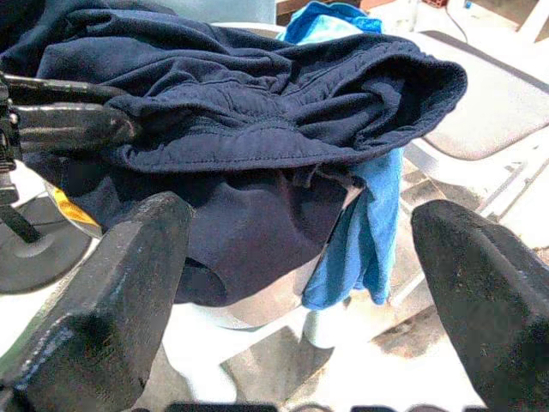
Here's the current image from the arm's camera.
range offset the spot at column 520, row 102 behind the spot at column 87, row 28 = 35.4 centimeters.
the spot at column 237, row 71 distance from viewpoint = 26.4 centimeters.
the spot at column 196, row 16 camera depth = 44.4 centimeters.
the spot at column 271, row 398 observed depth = 68.0 centimeters.
